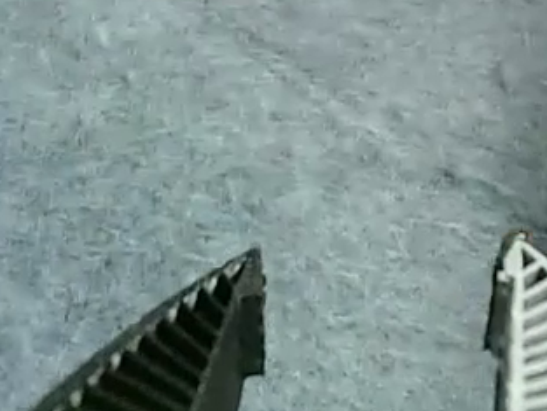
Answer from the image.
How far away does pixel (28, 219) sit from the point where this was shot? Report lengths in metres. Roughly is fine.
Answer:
0.21 m
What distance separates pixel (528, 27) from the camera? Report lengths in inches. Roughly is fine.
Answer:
10 in
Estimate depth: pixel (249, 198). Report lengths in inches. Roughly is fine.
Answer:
9 in
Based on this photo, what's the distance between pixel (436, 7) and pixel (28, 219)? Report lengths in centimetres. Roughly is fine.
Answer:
14 cm
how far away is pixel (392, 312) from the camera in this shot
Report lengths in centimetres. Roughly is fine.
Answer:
21 cm
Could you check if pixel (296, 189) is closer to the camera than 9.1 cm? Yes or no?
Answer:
no
